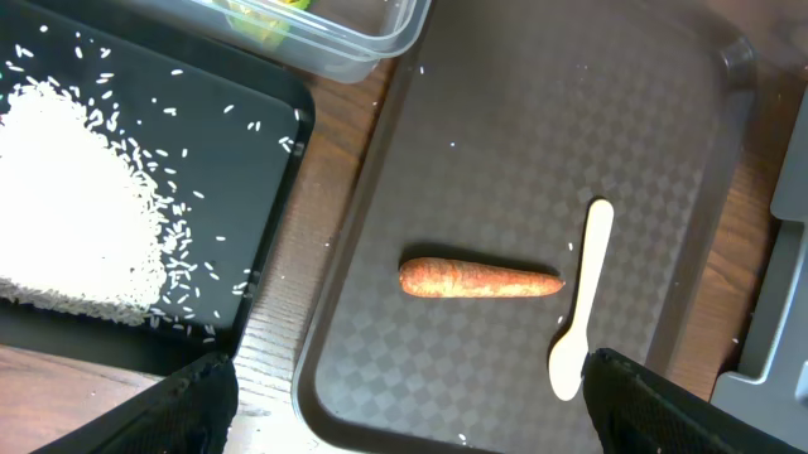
lateral gap from the gripper to the carrot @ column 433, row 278 (inches): right: 0.7
TCP approach distance the carrot (inches): 6.6
